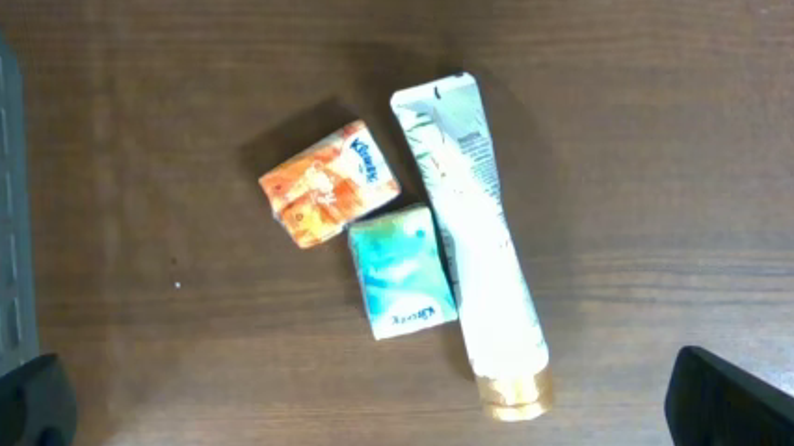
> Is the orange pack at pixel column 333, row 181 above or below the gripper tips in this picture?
above
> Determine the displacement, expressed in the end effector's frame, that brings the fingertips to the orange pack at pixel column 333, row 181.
26 millimeters left, 97 millimeters down, 261 millimeters forward
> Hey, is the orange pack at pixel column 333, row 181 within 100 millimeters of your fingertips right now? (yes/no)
no
